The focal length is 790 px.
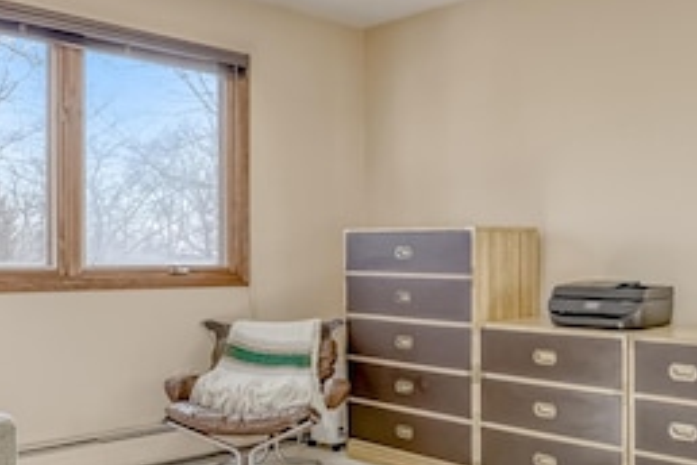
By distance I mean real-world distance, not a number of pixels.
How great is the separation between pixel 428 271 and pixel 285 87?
156 centimetres

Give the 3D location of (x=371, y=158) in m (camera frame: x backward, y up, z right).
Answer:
(-5.12, 0.47, 0.18)

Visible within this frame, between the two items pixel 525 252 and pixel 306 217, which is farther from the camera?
pixel 306 217

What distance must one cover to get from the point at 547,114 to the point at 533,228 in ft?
1.95

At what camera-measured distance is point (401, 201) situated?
16.0 ft

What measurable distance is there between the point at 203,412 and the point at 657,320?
2.11 metres

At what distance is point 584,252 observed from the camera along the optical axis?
3.81m

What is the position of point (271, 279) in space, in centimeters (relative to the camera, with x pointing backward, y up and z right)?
(-474, -28, -41)

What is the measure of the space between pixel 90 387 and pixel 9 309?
0.53 m

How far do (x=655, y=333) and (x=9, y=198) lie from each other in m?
2.97

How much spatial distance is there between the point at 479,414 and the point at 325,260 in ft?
5.45

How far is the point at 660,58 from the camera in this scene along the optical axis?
351 centimetres

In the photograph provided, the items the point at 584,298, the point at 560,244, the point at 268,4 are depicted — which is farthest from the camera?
the point at 268,4

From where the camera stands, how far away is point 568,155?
3.91 meters

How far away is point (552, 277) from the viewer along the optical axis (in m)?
3.98

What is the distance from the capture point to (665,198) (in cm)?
347

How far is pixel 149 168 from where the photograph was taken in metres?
4.39

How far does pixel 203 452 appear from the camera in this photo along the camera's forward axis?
174 inches

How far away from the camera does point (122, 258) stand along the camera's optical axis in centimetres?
428

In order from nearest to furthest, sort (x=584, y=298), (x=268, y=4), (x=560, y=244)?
(x=584, y=298) → (x=560, y=244) → (x=268, y=4)

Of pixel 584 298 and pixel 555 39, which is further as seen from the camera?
pixel 555 39

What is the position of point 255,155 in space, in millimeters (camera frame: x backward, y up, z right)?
(-4660, 427, -488)

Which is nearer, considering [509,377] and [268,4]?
[509,377]
